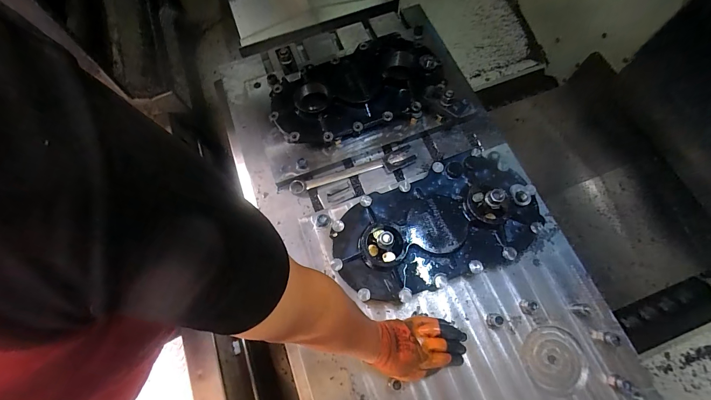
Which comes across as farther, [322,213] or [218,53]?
[218,53]

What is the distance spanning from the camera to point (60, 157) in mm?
126

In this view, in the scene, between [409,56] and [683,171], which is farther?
[683,171]

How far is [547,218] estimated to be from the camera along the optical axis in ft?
2.11

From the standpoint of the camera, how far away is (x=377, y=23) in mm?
874

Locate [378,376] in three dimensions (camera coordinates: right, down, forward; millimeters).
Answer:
(43, 320, 568)

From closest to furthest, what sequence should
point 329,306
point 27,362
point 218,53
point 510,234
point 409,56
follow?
point 27,362, point 329,306, point 510,234, point 409,56, point 218,53

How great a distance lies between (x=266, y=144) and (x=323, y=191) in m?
0.18

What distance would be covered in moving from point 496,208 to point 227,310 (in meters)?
0.53

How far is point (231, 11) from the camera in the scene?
3.643 ft

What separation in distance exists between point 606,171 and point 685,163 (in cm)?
20.8

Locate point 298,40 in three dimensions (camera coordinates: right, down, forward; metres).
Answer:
(-0.167, -0.462, 0.910)

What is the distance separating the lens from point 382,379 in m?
0.57

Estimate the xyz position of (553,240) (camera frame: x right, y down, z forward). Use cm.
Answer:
(40.1, 8.2, 63.3)

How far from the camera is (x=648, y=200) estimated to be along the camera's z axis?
1091 mm

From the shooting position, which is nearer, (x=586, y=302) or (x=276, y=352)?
(x=586, y=302)

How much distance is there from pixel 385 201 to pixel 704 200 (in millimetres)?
1134

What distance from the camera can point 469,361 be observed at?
0.57 m

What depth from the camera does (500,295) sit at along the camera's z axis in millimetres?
610

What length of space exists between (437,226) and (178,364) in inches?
47.42

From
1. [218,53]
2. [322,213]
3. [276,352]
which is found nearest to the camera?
[322,213]

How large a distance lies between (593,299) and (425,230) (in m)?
0.35

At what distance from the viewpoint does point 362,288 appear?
22.61 inches
